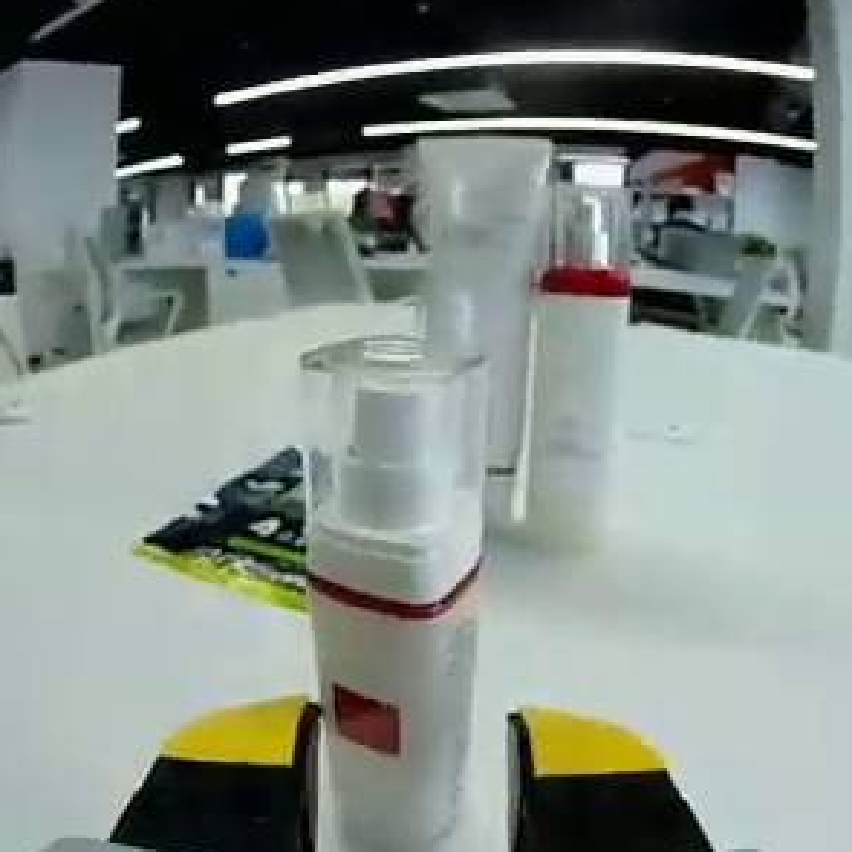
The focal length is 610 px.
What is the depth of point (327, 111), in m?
5.076
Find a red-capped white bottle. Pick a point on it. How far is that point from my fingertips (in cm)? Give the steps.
Where the fingertips would meet: pixel (452, 678), depth ≈ 12.8 cm
Red-capped white bottle: pixel (584, 275), depth ≈ 23.8 cm
Forward = object depth − fingertip depth = 23.8 − 12.8 = 11.0 cm
Right of the fingertips ≈ 6.4 cm
Down from the fingertips ≈ -11.8 cm
Distance = √(forward² + right² + down²) = √(11.0² + 6.4² + (-11.8)²) = 17.4 cm
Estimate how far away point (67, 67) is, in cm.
362.8
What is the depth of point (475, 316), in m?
0.257
